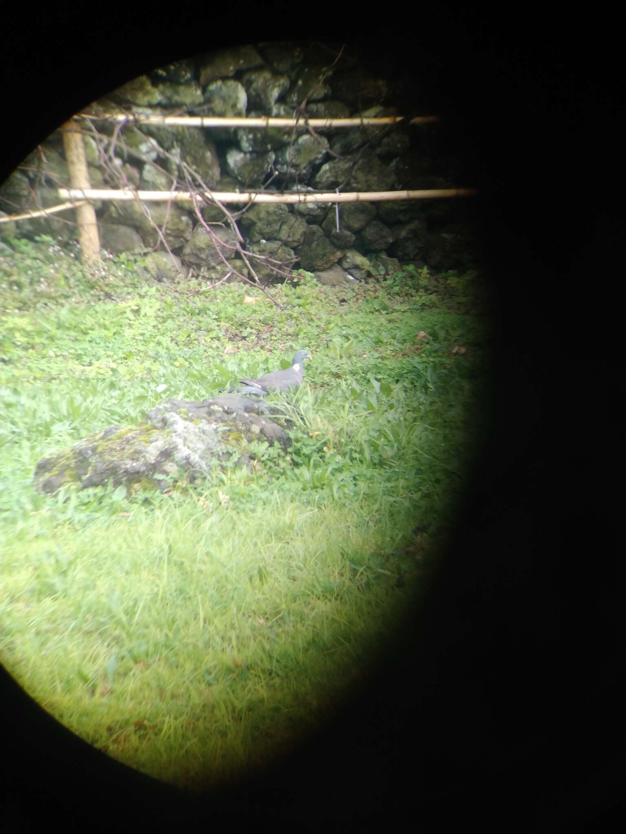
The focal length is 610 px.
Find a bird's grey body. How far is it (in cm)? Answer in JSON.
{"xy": [276, 378], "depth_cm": 312.1}
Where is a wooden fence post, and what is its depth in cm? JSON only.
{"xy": [81, 182], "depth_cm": 330.9}
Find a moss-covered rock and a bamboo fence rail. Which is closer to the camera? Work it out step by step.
Moss-covered rock: pixel (167, 444), depth ≈ 289.9 cm
Bamboo fence rail: pixel (261, 195), depth ≈ 321.1 cm
Depths: 289.9 < 321.1
Answer: moss-covered rock
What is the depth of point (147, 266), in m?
3.252
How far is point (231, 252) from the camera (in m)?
3.260
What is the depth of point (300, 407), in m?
3.136
